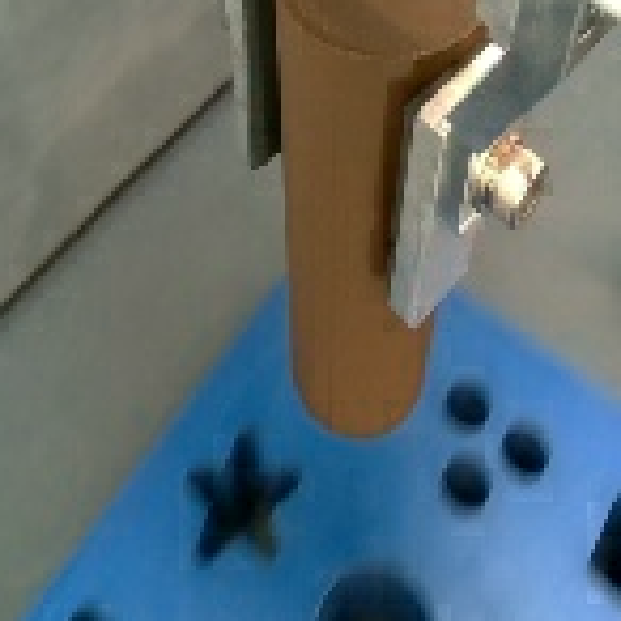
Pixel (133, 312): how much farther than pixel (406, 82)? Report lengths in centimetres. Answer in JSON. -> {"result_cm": 24.7}
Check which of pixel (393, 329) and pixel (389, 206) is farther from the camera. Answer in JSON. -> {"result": "pixel (393, 329)"}
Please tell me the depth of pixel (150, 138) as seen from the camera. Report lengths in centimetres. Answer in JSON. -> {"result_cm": 42.0}
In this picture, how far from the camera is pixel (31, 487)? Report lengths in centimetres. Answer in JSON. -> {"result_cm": 32.5}
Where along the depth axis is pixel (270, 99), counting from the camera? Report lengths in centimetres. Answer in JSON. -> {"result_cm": 15.7}
